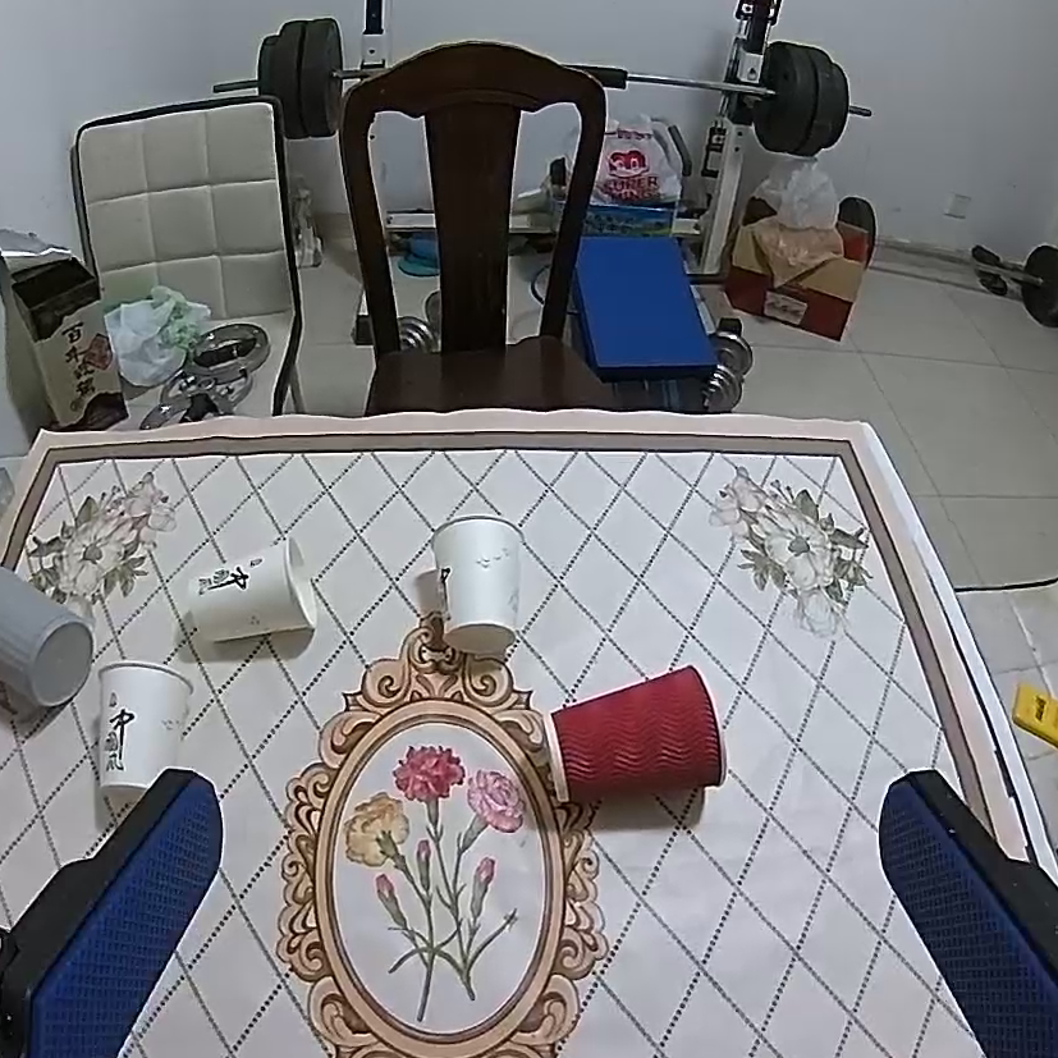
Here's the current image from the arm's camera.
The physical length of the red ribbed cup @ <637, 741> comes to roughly 107 mm.
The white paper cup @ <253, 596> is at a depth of 561 mm.
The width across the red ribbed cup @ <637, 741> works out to 73 mm.
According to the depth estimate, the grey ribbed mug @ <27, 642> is 493 mm from the camera.
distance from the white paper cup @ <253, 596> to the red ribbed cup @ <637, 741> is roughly 298 mm
